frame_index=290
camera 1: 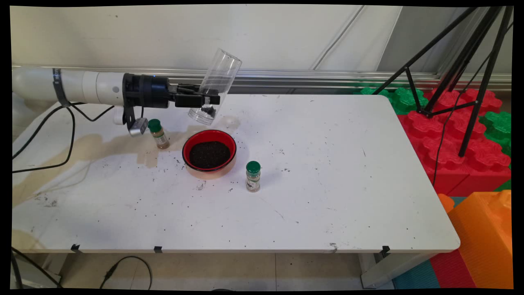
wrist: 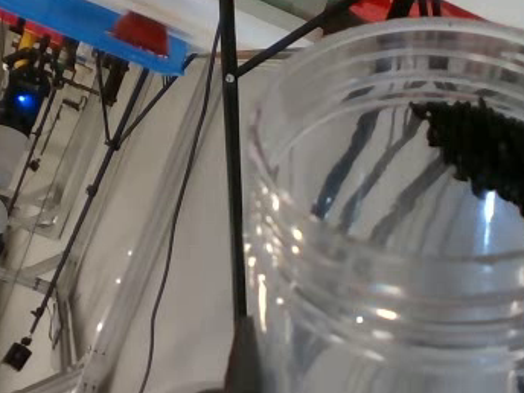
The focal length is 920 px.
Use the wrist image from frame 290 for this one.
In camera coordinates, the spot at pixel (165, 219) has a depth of two hundred eighty-three centimetres.
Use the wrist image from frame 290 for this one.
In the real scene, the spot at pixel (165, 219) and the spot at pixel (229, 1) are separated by one hundred ninety-four centimetres, point to point.
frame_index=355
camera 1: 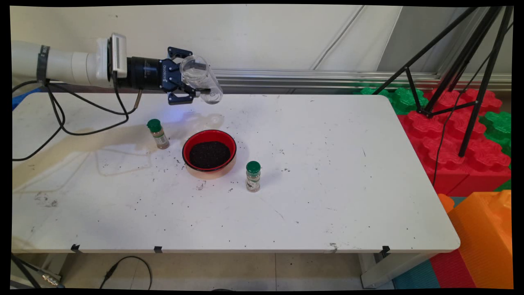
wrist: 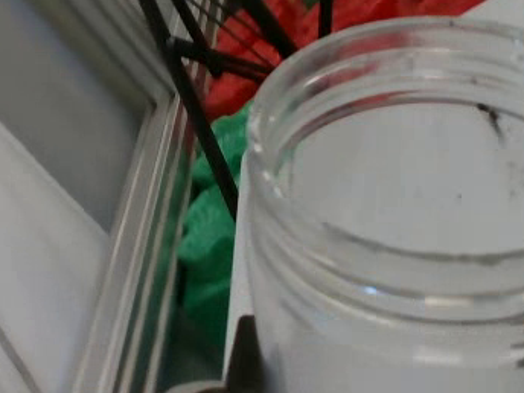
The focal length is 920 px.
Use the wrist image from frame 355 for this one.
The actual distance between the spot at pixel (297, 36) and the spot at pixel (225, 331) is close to forty-two centimetres.
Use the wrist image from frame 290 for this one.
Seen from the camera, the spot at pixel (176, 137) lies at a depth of two hundred ninety-one centimetres.
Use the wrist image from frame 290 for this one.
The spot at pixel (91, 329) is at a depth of three hundred twenty-six centimetres.
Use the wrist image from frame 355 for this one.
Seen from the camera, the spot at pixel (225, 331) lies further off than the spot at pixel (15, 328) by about thirteen centimetres.
